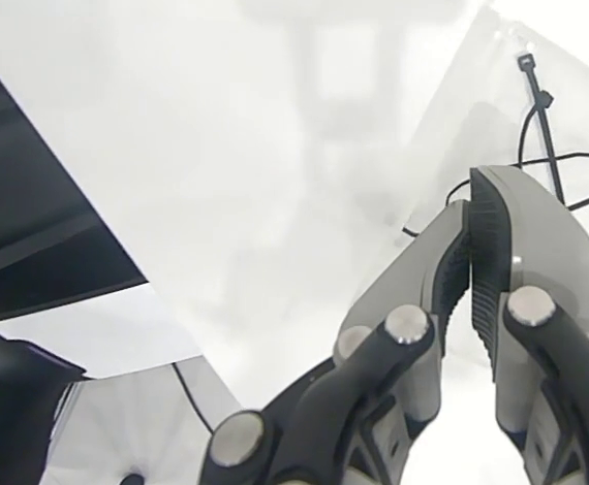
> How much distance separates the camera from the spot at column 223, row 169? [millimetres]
177 mm
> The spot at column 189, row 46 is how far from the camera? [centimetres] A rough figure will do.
16 cm
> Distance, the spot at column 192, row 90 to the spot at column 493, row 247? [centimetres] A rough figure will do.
11 cm
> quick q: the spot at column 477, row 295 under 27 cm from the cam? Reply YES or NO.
YES
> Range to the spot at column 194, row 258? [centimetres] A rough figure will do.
20 cm
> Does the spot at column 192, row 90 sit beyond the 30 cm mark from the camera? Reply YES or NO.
NO
